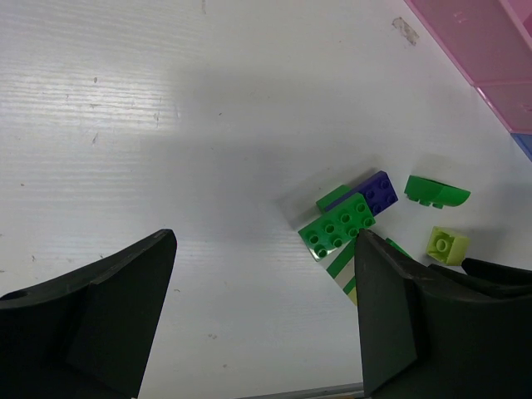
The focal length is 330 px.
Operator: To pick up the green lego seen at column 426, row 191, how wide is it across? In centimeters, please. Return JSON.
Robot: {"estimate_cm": 2.2}
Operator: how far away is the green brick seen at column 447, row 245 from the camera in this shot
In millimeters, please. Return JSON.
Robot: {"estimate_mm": 332}
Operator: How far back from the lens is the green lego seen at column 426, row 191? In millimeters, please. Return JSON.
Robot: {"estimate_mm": 302}
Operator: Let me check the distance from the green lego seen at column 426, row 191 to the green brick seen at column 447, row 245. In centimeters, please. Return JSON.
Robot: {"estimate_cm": 7.2}
